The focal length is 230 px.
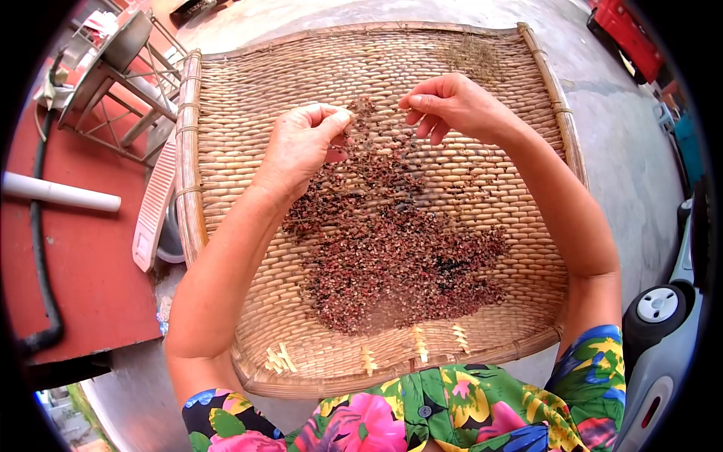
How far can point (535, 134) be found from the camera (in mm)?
152

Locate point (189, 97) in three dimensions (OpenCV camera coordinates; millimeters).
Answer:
(-250, -207, 235)

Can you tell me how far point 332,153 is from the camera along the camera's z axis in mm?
249

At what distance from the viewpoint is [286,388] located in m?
0.249

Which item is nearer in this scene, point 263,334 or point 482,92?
point 482,92

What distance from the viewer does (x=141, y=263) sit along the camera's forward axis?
687 millimetres

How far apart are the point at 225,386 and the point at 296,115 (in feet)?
0.894

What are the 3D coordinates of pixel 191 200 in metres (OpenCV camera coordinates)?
(-0.206, -0.044, 0.236)

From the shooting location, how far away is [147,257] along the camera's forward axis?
0.685 metres

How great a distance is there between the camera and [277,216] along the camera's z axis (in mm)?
200

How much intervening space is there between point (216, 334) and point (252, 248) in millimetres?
101

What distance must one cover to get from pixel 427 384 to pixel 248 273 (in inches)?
9.04

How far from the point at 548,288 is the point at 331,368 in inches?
14.38

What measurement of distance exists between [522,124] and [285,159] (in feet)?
0.710

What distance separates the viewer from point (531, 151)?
0.154m

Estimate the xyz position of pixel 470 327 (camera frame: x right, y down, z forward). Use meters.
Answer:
(0.186, 0.150, 0.326)

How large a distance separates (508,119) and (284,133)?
201 mm

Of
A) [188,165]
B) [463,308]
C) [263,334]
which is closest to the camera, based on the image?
[188,165]

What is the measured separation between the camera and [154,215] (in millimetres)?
692

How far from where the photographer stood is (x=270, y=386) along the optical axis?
0.246 meters

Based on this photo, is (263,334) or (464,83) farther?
(263,334)

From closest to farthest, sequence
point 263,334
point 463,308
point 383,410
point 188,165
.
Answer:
point 383,410 < point 188,165 < point 263,334 < point 463,308
